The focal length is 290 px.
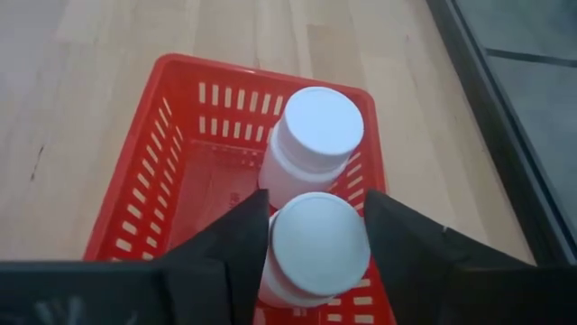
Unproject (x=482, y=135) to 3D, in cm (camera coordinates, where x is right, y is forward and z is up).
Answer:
(16.5, 24.4, 2.3)

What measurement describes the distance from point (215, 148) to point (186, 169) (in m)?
0.022

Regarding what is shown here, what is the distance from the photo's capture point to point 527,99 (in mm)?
1713

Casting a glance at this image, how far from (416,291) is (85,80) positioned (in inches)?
8.82

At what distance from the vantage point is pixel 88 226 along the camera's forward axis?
0.152 m

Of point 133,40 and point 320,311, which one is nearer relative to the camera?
point 320,311

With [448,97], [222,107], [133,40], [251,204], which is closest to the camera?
[251,204]

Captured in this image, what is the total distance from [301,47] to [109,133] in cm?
16.3

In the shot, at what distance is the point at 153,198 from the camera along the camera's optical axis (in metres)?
0.138

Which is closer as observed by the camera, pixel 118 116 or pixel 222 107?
pixel 222 107

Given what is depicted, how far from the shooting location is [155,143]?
0.453ft

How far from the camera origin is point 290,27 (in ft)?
0.852

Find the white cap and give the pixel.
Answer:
(287,236)

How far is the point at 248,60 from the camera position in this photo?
0.230 meters

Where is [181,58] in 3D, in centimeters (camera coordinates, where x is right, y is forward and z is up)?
(-5.3, 14.5, 5.2)

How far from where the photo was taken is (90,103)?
0.609ft

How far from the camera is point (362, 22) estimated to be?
0.286 meters

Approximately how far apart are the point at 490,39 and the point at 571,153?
2.933 ft
